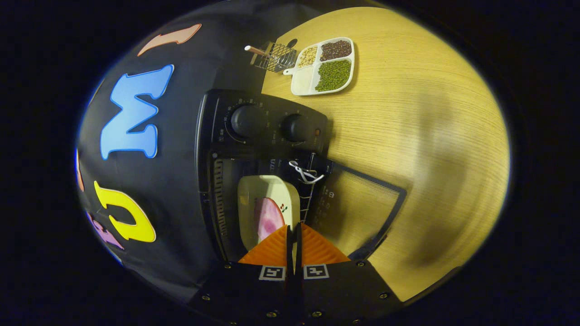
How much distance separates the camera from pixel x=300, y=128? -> 0.161 m.
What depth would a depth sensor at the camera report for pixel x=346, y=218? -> 0.180 m.
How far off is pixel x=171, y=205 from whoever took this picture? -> 0.356 m.
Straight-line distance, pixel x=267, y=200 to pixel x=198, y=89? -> 0.425 m.
